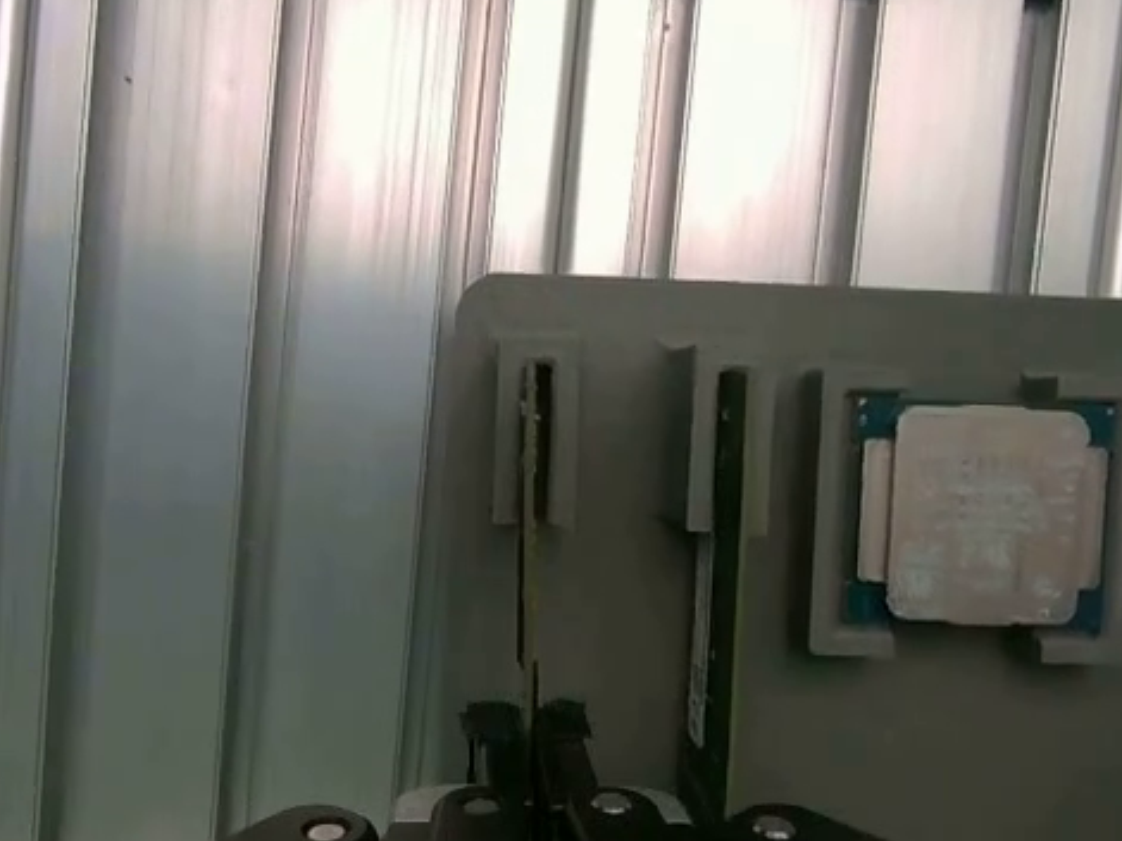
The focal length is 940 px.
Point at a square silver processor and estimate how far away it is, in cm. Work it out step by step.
Pixel: (980, 515)
Edge pixels: (986, 624), (1000, 405)
Span in pixels = √((1000 - 986)² + (624 - 405)²) = 219 px
Actual span ≈ 4.3 cm
Depth = focal length · actual span / span in pixels = 940 · 4.3 / 219 = 18.5 cm
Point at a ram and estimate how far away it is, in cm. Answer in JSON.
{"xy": [534, 449], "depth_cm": 17.3}
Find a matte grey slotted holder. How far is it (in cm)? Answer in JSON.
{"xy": [915, 804], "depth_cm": 19.6}
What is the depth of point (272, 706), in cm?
20.3
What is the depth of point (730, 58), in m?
0.201
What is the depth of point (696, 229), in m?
0.201
